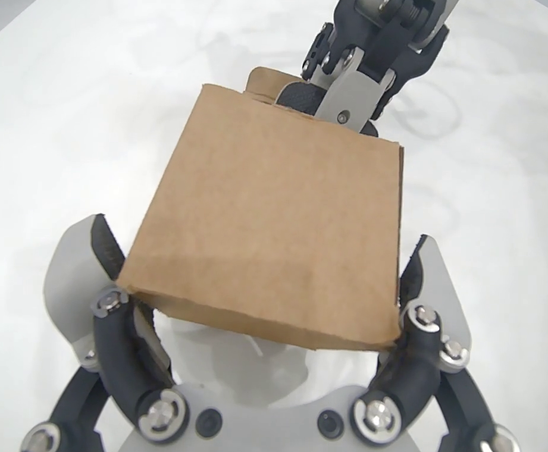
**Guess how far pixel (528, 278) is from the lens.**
Approximately 19.7 cm

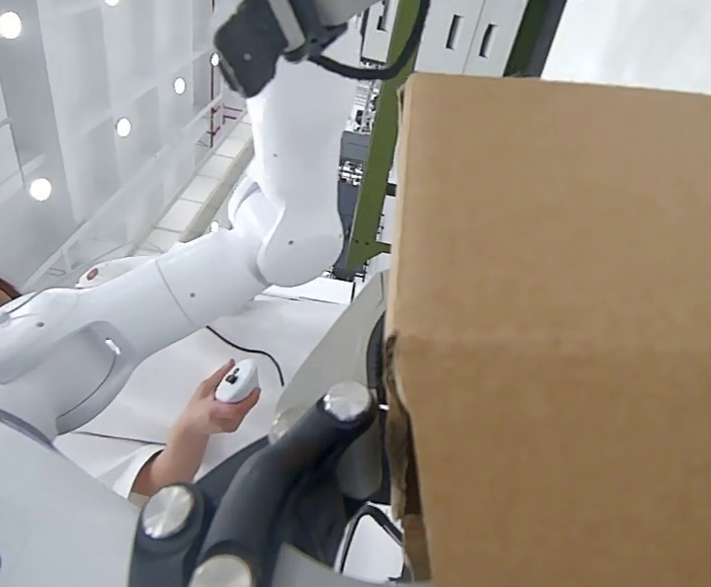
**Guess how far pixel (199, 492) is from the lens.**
Approximately 7.7 cm

